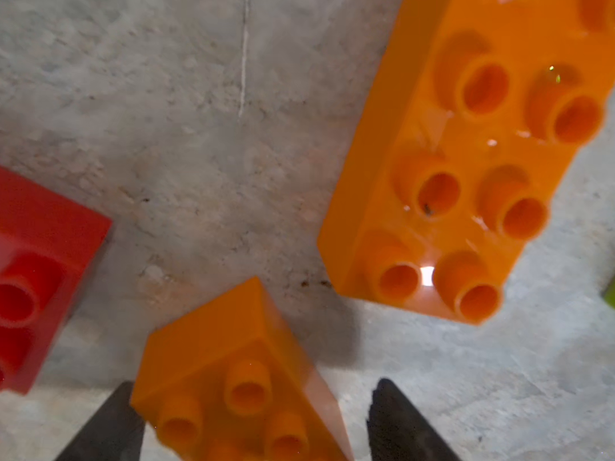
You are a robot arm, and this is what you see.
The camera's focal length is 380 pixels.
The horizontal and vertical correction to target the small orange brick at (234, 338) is 0 cm left and 3 cm up.
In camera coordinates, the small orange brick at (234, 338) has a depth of 8 cm.
